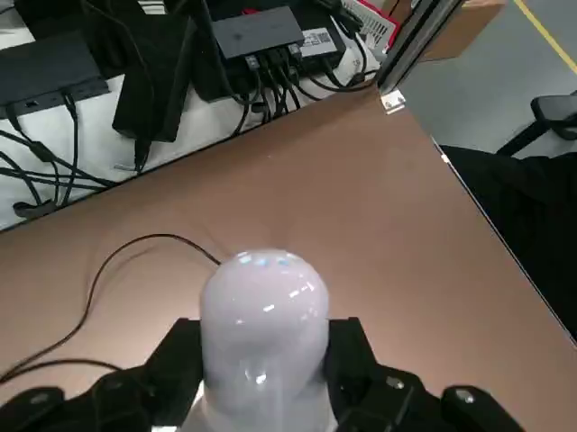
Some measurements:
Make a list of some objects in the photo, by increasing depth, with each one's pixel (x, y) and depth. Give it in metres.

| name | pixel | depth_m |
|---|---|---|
| black cable | [7, 172] | 0.419 |
| black cable | [104, 182] | 0.481 |
| black cable | [142, 144] | 0.498 |
| black cable | [68, 102] | 0.502 |
| black cable | [266, 118] | 0.578 |

